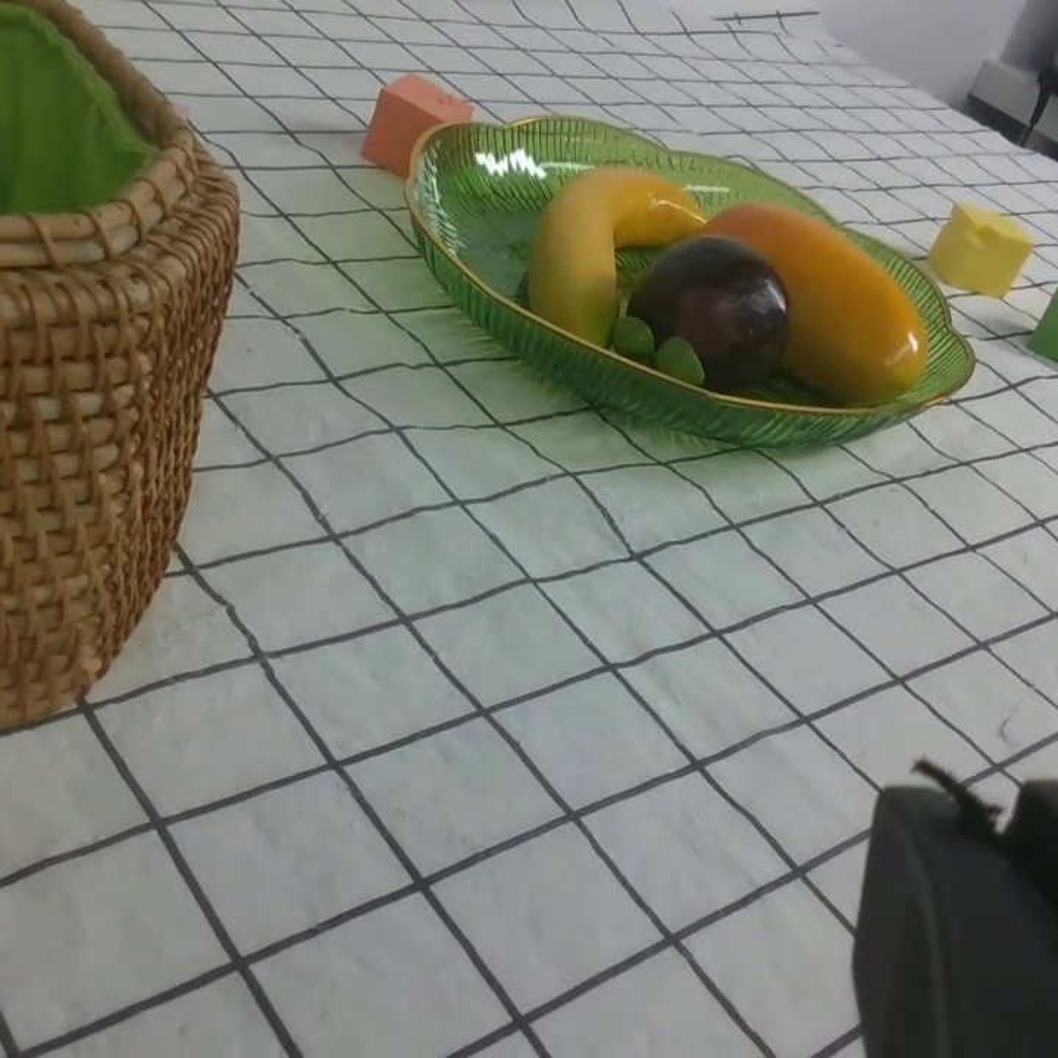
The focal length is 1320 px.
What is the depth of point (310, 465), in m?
0.428
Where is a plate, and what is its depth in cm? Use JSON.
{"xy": [488, 174], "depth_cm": 60.5}
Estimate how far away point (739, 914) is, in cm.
33.0
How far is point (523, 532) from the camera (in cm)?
43.2
